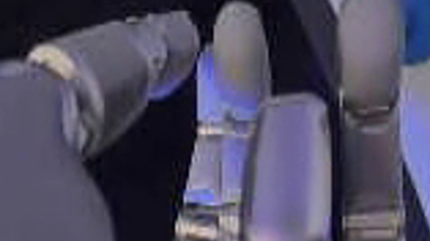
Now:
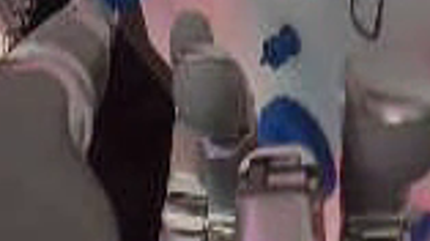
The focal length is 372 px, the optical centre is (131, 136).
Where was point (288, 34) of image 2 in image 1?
out of view
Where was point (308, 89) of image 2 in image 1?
out of view
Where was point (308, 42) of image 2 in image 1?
out of view
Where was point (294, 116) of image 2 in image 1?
out of view
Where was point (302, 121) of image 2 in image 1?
out of view
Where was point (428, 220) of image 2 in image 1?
out of view
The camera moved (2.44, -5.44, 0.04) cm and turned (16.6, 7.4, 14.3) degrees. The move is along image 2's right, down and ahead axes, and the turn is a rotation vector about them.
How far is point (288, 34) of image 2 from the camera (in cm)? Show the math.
In image 1: out of view, so can't triangulate
Estimated depth ≈ 17.3 cm
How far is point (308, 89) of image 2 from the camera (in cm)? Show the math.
In image 1: out of view, so can't triangulate
Estimated depth ≈ 18.6 cm
